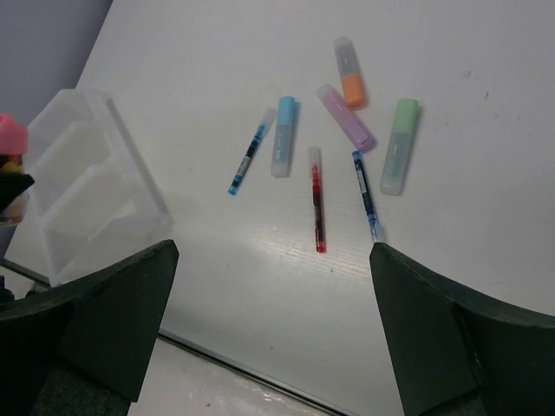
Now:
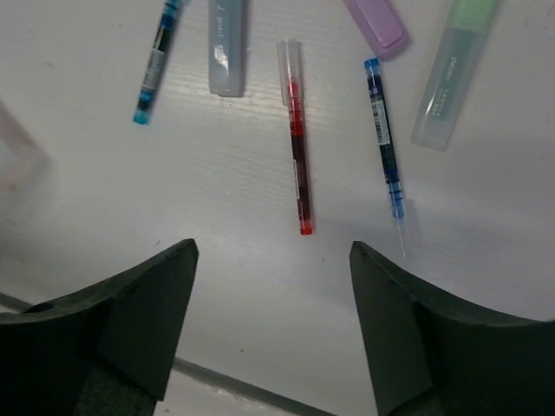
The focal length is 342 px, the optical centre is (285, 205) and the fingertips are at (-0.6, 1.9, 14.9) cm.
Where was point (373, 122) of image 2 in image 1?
[358, 183]
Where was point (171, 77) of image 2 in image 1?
[252, 170]
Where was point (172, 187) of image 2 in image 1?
[243, 229]
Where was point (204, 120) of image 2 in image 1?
[266, 190]
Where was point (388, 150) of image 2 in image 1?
[366, 196]
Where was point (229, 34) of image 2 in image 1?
[283, 146]
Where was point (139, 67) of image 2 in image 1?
[236, 165]
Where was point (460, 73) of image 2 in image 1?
[402, 153]
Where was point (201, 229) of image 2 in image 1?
[257, 254]
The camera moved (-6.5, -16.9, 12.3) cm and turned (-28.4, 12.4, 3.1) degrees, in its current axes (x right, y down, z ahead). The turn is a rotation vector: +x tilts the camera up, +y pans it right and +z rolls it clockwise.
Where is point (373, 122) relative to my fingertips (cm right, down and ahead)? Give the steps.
Same point in image 1: (358, 183)
Lens distortion: small
Corrected for the turn = (358, 183) rotated by (28.4, -12.4, -3.1) degrees = (281, -10)
Shift in y = -10 - 122 = -132 px
Pixels from centre = -10 - 205 = -215 px
Depth = (focal length × move down - pixels from centre × move ahead) / shift = (342 × (-16.9) - (-215) × 12.3) / (-132) = (-5779.8 - (-2644.5)) / (-132) = -3135.3 / (-132) = 23.8 cm
Right of the camera = (x - centre x) × depth / focal length = (373 - 285) × 23.8 / 342 = 6.1 cm
Down from the camera = (y - centre y) × depth / focal length = (122 - 205) × 23.8 / 342 = -5.8 cm
Offset = (right, down, depth) - fingertips = (6.1, -5.8, 23.8) - (-0.6, 1.9, 14.9) = (6.7, -7.7, 8.9) cm
Between the fingers? no
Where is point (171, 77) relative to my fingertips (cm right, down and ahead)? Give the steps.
Same point in image 1: (252, 170)
Lens distortion: small
Corrected for the turn = (252, 170) rotated by (28.4, -12.4, -3.1) degrees = (149, -31)
Shift in y = -31 - 77 = -108 px
Pixels from centre = -31 - 205 = -236 px
Depth = (focal length × move down - pixels from centre × move ahead) / shift = (342 × (-16.9) - (-236) × 12.3) / (-108) = (-5779.8 - (-2902.8)) / (-108) = -2877 / (-108) = 26.6 cm
Right of the camera = (x - centre x) × depth / focal length = (171 - 285) × 26.6 / 342 = -8.9 cm
Down from the camera = (y - centre y) × depth / focal length = (77 - 205) × 26.6 / 342 = -10.0 cm
Offset = (right, down, depth) - fingertips = (-8.9, -10.0, 26.6) - (-0.6, 1.9, 14.9) = (-8.3, -11.9, 11.7) cm
Between the fingers? no
